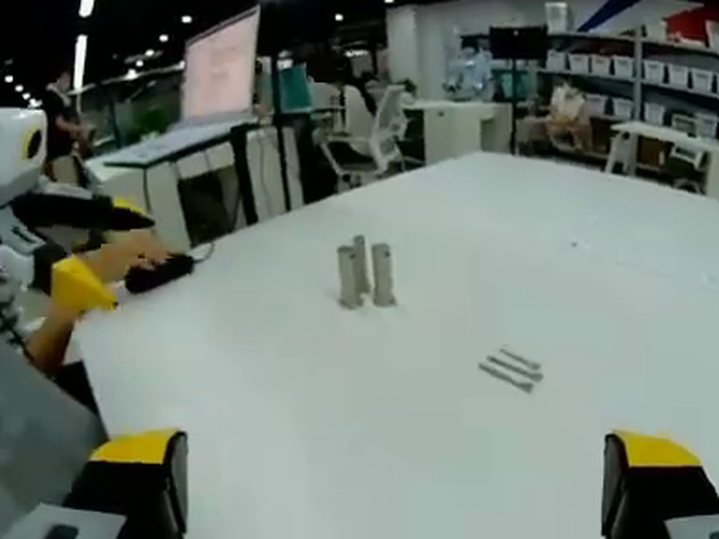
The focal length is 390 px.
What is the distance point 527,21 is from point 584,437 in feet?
20.125

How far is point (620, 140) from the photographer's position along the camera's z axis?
254.1 cm

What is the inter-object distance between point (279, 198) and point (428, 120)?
80.24 inches

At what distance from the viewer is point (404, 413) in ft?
0.894

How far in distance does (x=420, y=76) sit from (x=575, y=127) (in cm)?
290.3

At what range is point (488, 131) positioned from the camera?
3.740 metres

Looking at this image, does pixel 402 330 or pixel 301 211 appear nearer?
pixel 402 330

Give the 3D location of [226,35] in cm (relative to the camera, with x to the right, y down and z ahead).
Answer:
(-30.2, -51.4, 71.1)

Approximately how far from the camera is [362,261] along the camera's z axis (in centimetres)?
41.1

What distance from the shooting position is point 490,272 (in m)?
0.457

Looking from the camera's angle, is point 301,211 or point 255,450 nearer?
point 255,450

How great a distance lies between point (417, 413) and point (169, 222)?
1.933m

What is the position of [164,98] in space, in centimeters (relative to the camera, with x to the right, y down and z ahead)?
(-276.8, -237.5, 456.3)

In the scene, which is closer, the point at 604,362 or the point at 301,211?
the point at 604,362

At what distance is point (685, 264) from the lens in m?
0.421

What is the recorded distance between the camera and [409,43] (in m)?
5.599

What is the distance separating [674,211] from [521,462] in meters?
0.735

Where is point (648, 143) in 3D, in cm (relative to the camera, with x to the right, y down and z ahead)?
(355.9, -157.0, 365.4)

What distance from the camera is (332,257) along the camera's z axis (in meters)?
0.530

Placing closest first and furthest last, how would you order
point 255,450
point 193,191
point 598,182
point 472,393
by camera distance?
point 255,450 < point 472,393 < point 598,182 < point 193,191

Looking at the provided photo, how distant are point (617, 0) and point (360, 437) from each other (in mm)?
6258

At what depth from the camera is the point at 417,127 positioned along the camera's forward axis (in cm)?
370.4

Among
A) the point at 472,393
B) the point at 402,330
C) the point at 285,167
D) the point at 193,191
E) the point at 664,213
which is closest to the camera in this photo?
the point at 472,393
